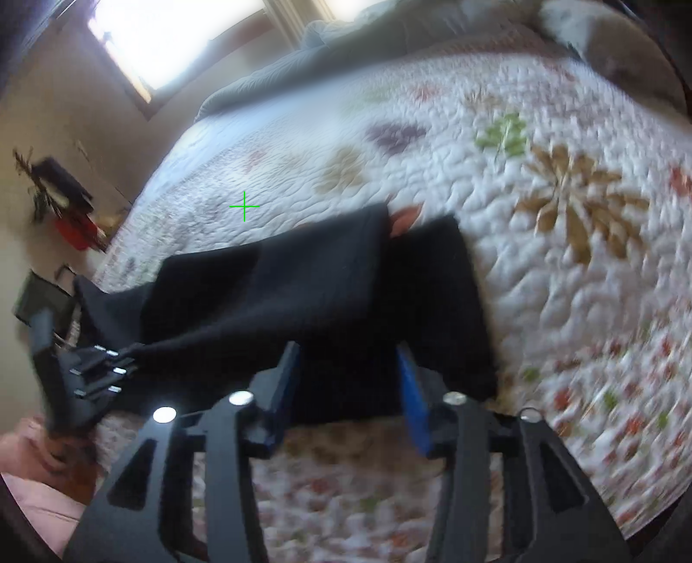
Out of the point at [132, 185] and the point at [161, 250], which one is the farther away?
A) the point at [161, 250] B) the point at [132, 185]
B) the point at [132, 185]

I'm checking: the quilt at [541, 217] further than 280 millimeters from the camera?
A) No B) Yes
A) No

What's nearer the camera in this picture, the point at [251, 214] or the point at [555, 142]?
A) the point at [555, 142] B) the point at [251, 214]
A) the point at [555, 142]

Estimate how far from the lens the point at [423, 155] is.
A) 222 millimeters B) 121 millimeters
A) 222 millimeters

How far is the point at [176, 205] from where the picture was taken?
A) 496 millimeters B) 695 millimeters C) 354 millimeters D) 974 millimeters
A) 496 millimeters

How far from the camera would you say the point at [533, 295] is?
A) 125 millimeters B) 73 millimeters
A) 125 millimeters

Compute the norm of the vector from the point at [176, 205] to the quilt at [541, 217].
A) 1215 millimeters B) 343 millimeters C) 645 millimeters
C) 645 millimeters

